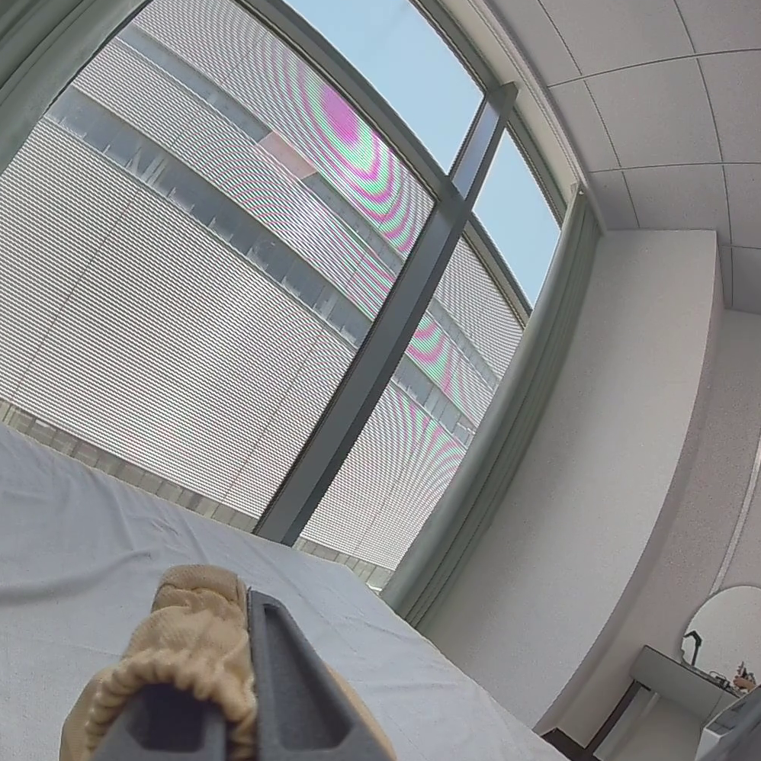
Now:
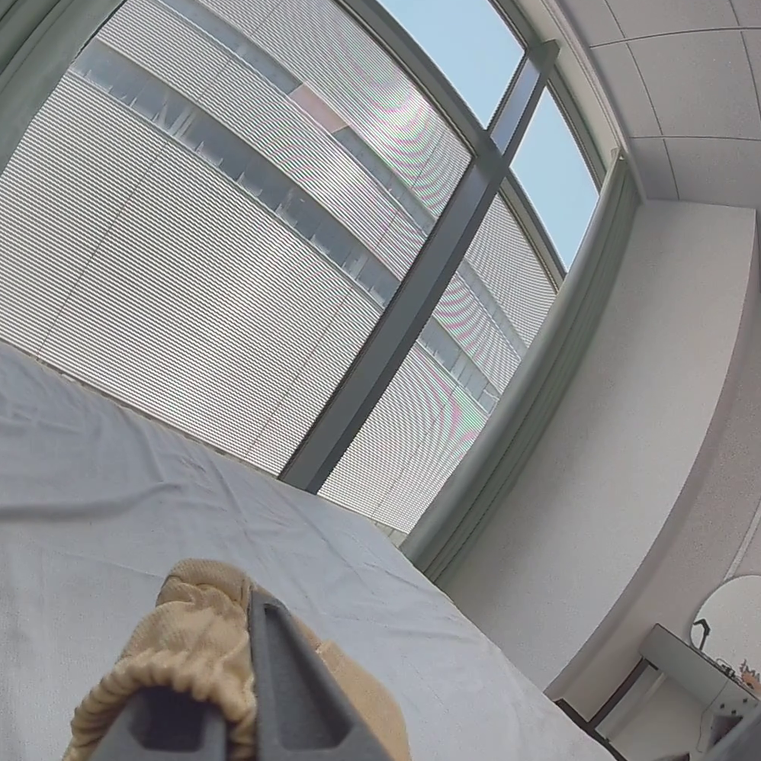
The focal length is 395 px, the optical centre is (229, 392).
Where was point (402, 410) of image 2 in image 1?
[378, 451]
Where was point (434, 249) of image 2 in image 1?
[404, 288]
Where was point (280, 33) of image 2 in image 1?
[249, 79]
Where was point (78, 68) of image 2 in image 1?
[54, 115]
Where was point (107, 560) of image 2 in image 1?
[76, 640]
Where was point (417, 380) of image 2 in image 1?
[393, 417]
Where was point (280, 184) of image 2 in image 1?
[250, 228]
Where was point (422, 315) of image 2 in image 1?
[395, 353]
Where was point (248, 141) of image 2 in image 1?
[218, 189]
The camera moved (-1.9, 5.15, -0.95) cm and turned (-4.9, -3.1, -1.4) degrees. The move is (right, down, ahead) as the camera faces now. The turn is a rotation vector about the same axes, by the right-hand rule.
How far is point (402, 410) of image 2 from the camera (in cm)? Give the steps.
Match in image 1: (378, 451)
Lens distortion: too large to triangulate
Depth by eye ≈ 156.6 cm
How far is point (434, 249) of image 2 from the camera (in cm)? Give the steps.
Match in image 1: (404, 288)
Lens distortion: too large to triangulate
Depth by eye ≈ 142.2 cm
